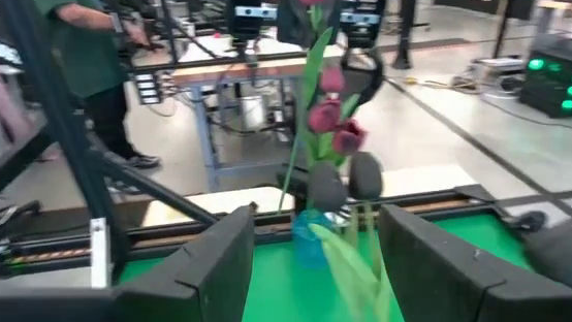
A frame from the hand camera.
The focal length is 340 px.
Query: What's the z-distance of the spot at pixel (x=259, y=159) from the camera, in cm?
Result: about 220.2 cm
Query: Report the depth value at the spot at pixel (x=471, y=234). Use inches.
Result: about 24.5 in
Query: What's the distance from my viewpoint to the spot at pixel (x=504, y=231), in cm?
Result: about 62.5 cm
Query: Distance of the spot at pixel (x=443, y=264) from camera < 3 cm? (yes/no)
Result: no
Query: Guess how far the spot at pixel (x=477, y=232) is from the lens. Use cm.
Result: about 62.6 cm
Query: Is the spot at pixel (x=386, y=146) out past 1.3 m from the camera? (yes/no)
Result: yes
